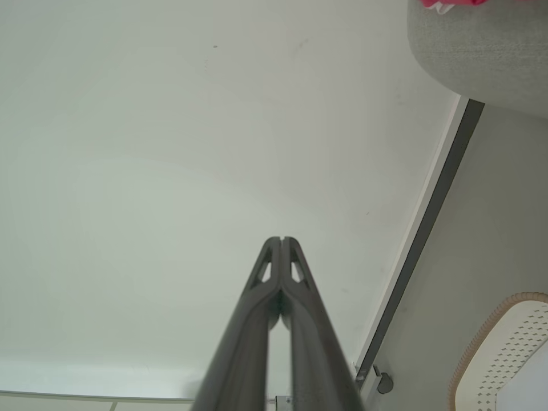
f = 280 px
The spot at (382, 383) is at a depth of 85.3 cm.
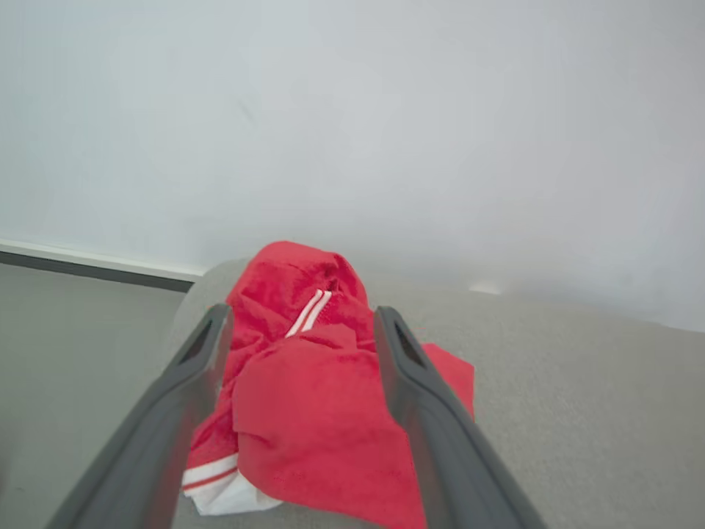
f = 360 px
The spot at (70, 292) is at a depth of 70.3 cm.
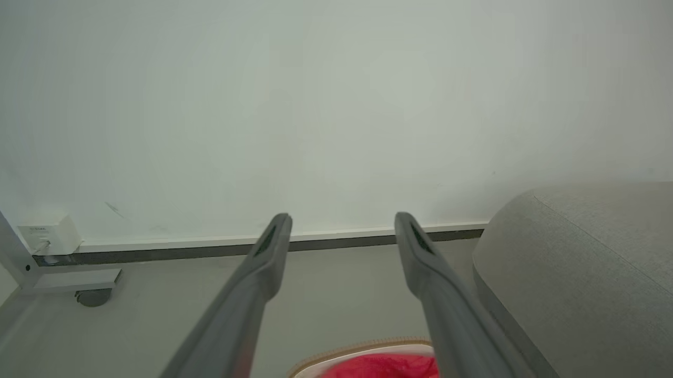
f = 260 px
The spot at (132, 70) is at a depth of 45.4 cm.
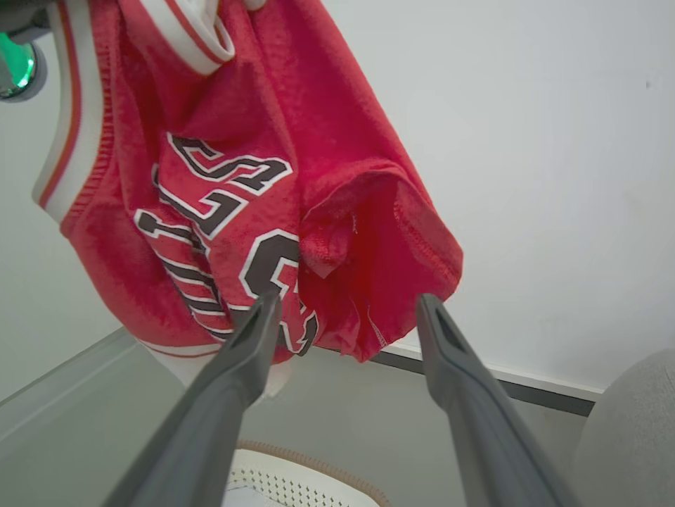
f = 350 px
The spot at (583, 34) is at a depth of 45.4 cm.
